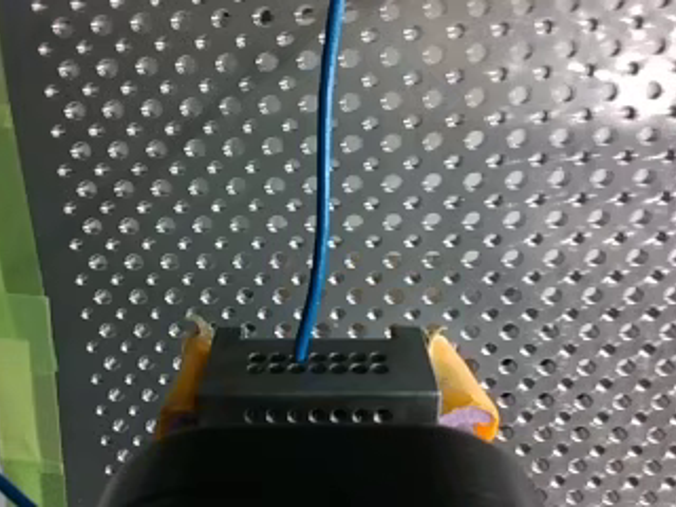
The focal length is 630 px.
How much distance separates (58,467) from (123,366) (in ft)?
0.275

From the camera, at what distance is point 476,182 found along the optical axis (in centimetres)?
32.5

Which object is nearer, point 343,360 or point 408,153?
point 343,360

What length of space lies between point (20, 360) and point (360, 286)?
20.2 centimetres

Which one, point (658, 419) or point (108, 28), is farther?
point (658, 419)

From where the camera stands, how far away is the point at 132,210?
33.2 cm

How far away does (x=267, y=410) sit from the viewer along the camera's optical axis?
0.347 feet

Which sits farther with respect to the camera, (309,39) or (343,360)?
(309,39)

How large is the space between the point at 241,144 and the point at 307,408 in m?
0.235

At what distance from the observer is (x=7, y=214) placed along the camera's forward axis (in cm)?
33.6

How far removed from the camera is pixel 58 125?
32.3 centimetres

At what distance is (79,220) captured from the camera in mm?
336

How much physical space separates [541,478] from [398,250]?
0.513 ft

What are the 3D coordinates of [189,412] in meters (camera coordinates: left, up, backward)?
(0.026, -0.028, -0.110)

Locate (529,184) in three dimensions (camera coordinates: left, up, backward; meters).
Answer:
(-0.094, 0.034, -0.320)

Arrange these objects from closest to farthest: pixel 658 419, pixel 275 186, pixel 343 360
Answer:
1. pixel 343 360
2. pixel 275 186
3. pixel 658 419

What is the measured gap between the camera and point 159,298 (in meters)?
0.345

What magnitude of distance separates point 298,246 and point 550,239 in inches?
5.02

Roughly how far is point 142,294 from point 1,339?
0.089m

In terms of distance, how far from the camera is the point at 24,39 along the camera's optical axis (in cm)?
31.2

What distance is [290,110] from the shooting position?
31.6cm

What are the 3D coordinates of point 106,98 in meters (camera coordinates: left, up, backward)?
(0.116, 0.078, -0.318)

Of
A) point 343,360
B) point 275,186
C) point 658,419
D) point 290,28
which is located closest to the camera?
point 343,360
